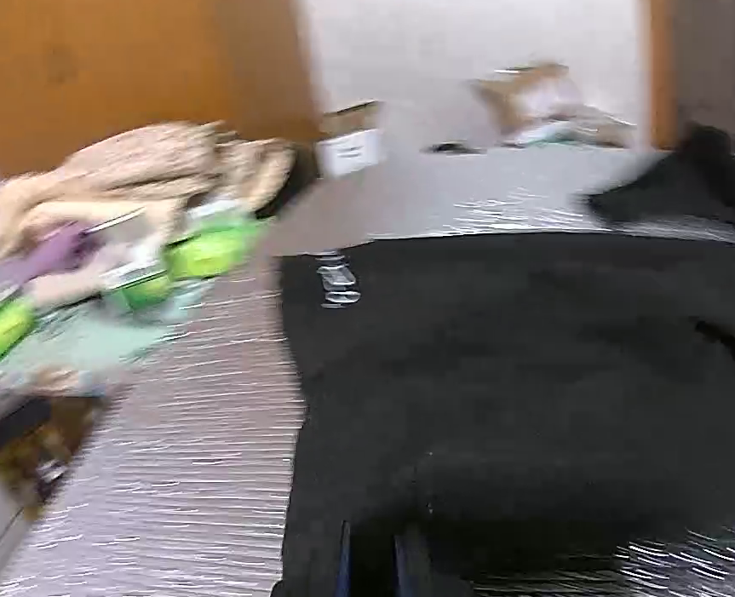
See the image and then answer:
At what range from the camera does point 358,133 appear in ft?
4.698

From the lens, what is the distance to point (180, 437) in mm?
256

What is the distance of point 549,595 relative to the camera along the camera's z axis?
0.477 feet

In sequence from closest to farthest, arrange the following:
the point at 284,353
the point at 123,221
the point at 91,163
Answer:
the point at 284,353 → the point at 123,221 → the point at 91,163

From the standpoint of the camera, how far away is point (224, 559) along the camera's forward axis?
0.183 meters

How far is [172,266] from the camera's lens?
0.766 m

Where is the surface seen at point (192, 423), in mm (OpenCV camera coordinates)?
(-95, 65, 266)

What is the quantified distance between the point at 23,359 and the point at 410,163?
24.88 inches

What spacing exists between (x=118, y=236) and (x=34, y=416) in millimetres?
673

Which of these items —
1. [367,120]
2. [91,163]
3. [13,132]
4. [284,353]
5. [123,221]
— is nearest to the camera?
[284,353]

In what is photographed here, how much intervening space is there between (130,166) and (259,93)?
46.0cm

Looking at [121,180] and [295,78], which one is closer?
[121,180]

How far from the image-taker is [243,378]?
29.3 centimetres

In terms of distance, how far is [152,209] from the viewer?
2.495 feet

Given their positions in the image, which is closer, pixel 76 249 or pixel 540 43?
pixel 76 249

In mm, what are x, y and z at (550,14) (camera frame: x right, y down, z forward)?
(485, -805, 1231)

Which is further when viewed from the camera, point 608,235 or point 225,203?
point 225,203

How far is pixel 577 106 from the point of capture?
1.209 m

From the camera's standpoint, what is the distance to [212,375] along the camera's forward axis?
302 millimetres

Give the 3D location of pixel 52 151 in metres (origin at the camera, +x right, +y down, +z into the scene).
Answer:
(-0.791, -0.412, 1.132)

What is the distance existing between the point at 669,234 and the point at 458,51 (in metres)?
1.210

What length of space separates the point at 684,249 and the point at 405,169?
0.376 m

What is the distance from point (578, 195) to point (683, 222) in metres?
0.112
